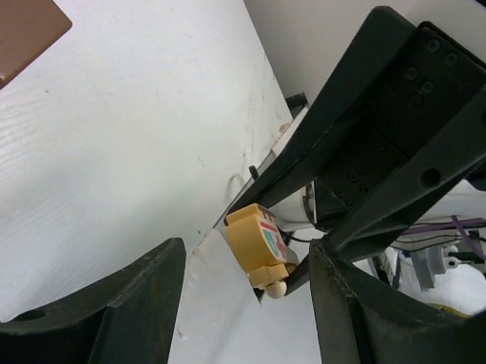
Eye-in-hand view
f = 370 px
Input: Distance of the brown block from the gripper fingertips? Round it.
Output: 14 centimetres
